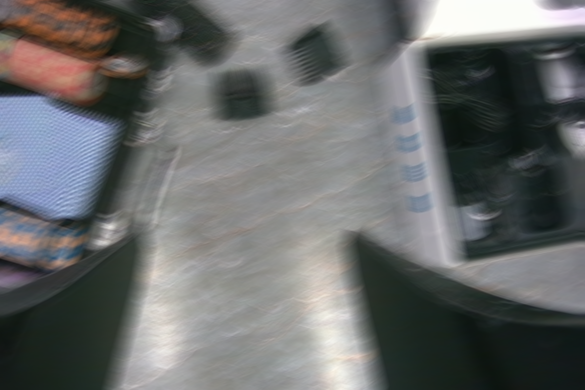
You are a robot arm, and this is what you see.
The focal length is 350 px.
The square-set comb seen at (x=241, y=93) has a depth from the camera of 34.8 cm.
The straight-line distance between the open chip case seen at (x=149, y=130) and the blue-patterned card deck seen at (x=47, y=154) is 9.0 cm.
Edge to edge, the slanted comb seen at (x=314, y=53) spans 4.9 cm.
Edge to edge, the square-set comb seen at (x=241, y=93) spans 4.8 cm.
